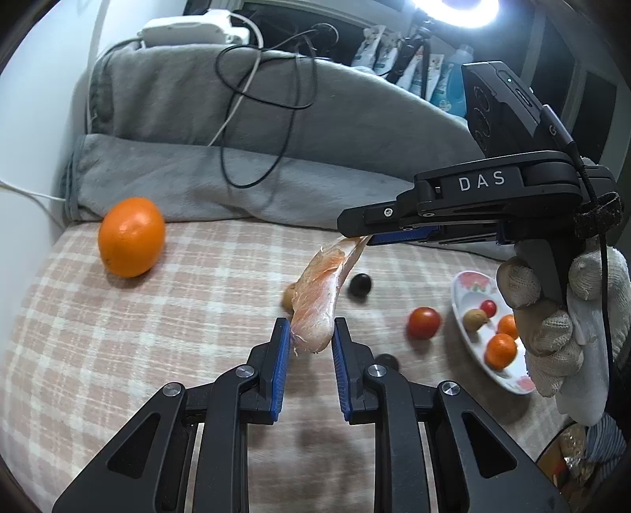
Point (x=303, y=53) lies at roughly 20.4 cm from the camera.
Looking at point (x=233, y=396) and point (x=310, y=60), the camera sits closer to point (x=233, y=396).
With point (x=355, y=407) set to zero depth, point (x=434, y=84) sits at 43.8 cm.
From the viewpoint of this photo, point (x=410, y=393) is 6.4 cm away.
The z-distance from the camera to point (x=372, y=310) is 22.6 cm.
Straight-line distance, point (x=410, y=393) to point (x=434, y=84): 78.8 cm.
